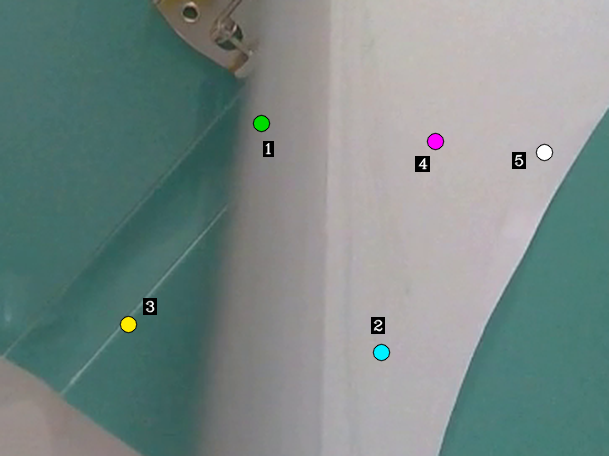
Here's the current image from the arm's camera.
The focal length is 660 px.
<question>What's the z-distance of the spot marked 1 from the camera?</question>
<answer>7.7 inches</answer>
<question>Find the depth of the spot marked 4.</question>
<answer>8.2 inches</answer>
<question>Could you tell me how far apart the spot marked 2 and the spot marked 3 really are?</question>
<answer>3.2 inches</answer>
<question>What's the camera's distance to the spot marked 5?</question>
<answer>8.5 inches</answer>
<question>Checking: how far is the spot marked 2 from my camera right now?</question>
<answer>8.7 inches</answer>
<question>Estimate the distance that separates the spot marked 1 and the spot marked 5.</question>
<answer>3.8 inches</answer>
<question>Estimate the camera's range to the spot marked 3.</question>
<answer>8.0 inches</answer>
